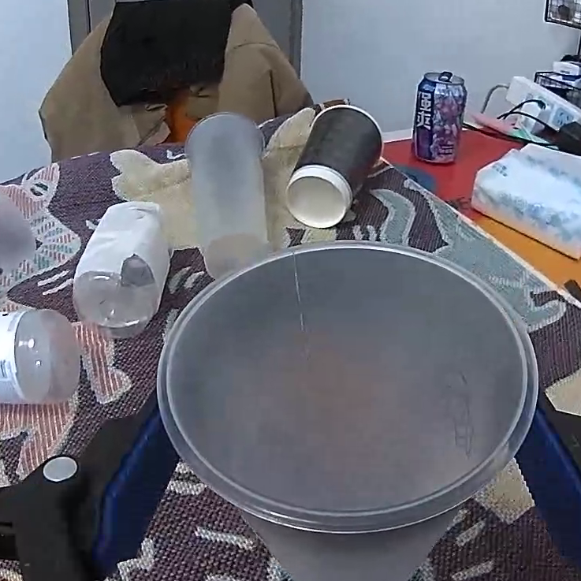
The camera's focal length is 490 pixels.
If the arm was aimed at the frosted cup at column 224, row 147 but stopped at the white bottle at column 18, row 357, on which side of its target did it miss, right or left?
left
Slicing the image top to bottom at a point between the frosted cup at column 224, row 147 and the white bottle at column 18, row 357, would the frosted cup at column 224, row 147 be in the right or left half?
right
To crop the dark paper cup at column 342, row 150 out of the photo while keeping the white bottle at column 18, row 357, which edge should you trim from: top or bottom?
top
